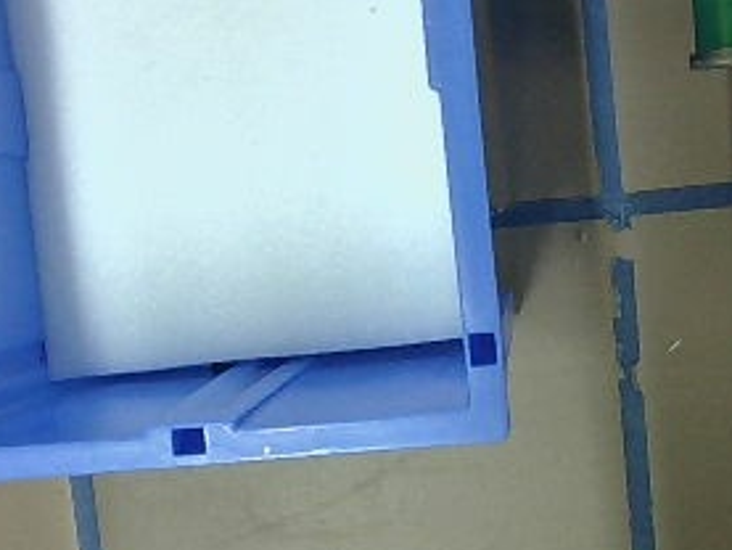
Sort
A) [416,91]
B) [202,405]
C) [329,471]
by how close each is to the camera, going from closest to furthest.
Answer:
[202,405]
[416,91]
[329,471]

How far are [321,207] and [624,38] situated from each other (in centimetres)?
14.0

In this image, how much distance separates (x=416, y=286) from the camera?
18.64 inches

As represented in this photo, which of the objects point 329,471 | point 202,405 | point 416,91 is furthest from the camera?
point 329,471

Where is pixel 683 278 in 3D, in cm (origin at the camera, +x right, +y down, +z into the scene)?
(13.0, 0.1, 49.2)

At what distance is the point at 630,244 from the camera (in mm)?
495

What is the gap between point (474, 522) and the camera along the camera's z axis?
0.513 meters

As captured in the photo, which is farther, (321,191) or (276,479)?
(276,479)

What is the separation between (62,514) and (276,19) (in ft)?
0.763

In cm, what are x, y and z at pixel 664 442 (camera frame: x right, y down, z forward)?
(12.4, 7.0, 49.8)

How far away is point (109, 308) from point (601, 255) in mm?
198

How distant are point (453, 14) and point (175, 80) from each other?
0.507ft

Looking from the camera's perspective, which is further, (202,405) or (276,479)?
(276,479)

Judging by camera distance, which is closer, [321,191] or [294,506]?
[321,191]

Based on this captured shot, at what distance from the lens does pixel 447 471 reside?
0.514 m

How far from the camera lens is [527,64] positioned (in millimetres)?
496

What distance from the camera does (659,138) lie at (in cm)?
49.0

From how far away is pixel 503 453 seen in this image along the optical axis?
1.671 feet

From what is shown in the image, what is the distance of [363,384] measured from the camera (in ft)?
1.422

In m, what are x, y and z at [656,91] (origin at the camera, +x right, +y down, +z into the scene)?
(0.117, -0.074, 0.489)

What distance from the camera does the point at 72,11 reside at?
19.26 inches

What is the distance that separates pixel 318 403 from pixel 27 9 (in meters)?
0.201

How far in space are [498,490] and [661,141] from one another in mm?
160
